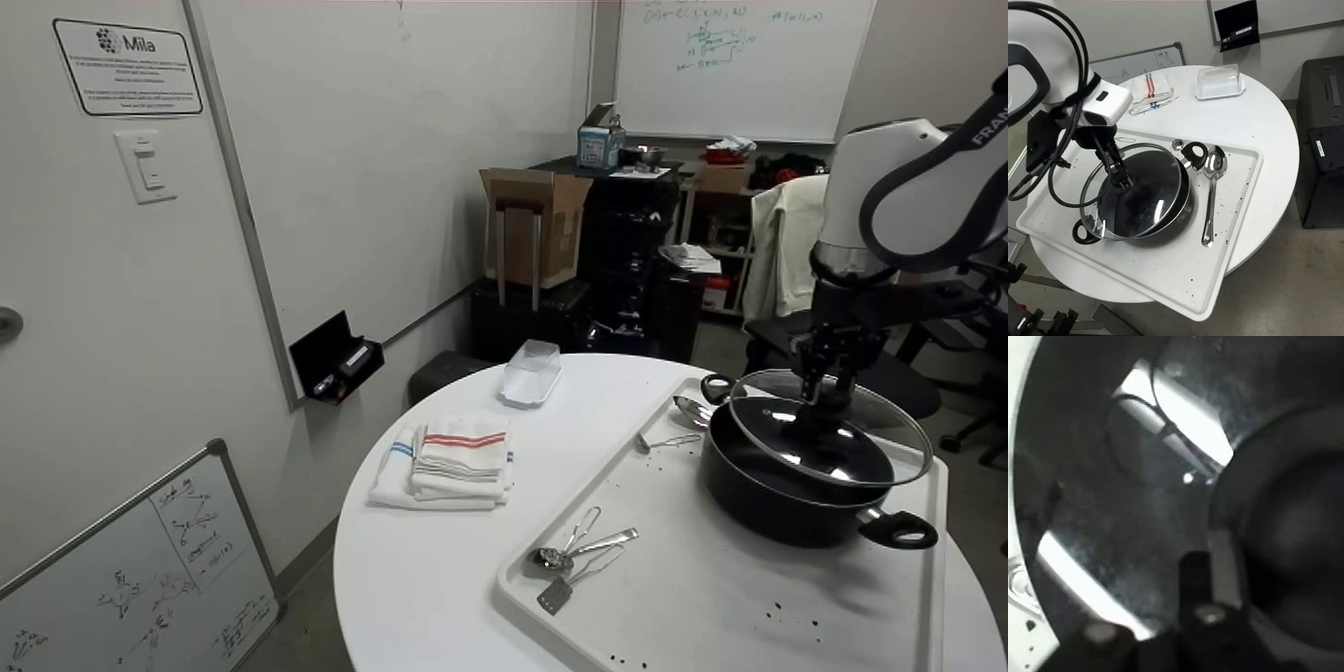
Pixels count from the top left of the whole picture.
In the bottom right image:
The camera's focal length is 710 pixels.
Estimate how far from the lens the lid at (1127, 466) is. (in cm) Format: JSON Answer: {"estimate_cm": 21.0}
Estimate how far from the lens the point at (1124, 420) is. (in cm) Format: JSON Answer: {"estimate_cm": 20.8}
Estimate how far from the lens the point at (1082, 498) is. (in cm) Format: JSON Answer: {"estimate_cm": 21.3}
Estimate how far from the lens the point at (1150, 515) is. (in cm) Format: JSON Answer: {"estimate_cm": 21.1}
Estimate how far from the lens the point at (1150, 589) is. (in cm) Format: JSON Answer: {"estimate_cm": 21.4}
